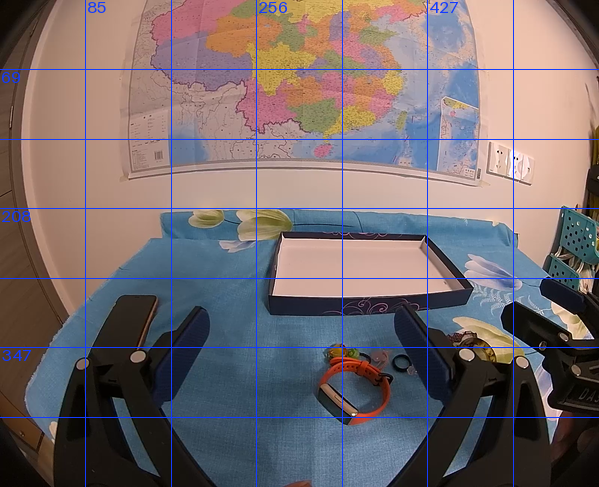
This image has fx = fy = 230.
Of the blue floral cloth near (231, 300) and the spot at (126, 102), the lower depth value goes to the blue floral cloth near (231, 300).
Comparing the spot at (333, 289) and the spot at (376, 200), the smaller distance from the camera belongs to the spot at (333, 289).
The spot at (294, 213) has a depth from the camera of 50 centimetres.
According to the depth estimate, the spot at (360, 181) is 49 centimetres from the camera.
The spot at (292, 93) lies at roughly 40 centimetres from the camera.
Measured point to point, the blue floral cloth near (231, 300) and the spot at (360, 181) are 36 centimetres apart.
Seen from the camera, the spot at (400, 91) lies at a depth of 39 centimetres.
